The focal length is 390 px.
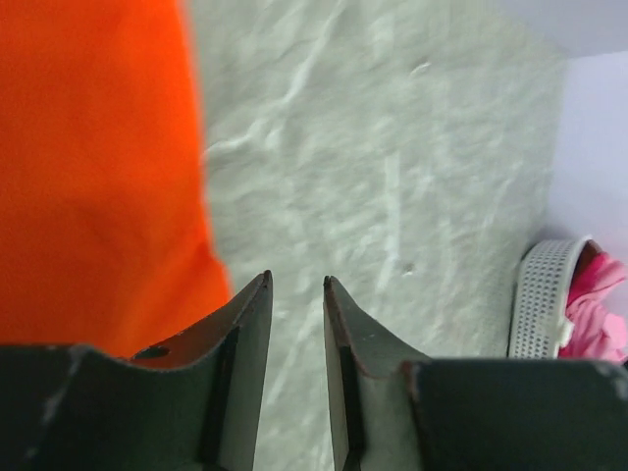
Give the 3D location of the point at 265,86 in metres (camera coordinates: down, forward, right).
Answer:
(-0.090, 0.228, -0.028)

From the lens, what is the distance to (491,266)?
0.605m

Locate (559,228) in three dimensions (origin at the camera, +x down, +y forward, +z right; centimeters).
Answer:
(-2.2, 84.3, 54.8)

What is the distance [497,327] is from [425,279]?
1.147 feet

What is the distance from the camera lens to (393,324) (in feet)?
1.295

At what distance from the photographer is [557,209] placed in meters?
0.839

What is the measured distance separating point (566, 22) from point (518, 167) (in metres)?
0.214

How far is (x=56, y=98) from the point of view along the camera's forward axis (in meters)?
0.144

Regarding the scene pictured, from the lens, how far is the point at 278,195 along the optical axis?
0.818 feet

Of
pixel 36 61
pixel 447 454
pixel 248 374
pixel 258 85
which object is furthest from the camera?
pixel 258 85

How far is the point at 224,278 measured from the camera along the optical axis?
207mm

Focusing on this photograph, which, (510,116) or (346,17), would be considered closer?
(346,17)

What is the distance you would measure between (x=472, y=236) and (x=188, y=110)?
0.441 m

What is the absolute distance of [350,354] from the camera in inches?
2.96

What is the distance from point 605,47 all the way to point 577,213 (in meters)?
0.321

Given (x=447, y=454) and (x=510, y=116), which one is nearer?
(x=447, y=454)

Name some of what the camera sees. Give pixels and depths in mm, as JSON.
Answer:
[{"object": "white basket", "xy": [545, 294], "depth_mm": 682}]

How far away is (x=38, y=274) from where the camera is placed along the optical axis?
149 millimetres
